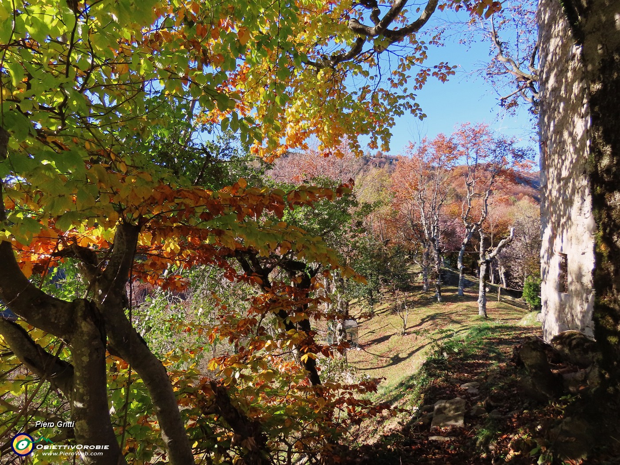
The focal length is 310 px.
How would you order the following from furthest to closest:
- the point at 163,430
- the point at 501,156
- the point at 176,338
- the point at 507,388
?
1. the point at 501,156
2. the point at 176,338
3. the point at 507,388
4. the point at 163,430

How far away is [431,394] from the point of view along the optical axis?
5523mm

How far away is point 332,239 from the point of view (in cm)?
953

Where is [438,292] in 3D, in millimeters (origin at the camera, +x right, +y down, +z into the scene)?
(6840, 3201, 16781)

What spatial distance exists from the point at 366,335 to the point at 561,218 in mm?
11522

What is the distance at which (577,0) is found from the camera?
2.16 metres

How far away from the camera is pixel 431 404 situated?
514 centimetres

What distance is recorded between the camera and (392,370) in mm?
10250

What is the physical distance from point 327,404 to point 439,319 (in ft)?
39.4

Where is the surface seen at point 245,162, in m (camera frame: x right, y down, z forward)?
(-1.44, -1.55, 6.97)

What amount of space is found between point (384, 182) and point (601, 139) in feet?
75.4

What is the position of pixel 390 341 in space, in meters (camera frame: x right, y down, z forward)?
(3.39, 4.58, 13.26)

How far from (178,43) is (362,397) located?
8824mm

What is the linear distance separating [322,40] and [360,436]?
6992mm

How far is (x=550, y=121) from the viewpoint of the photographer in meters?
5.11

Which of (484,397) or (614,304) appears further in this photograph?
(484,397)

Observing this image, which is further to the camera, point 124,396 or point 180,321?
point 180,321

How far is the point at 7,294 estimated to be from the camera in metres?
1.51

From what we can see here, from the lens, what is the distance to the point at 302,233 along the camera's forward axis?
2.38 m

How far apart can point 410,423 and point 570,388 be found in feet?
8.21

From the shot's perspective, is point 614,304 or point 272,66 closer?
point 614,304

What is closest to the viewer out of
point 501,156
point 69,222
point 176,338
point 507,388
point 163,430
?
point 69,222

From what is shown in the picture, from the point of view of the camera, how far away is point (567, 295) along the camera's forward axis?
461cm
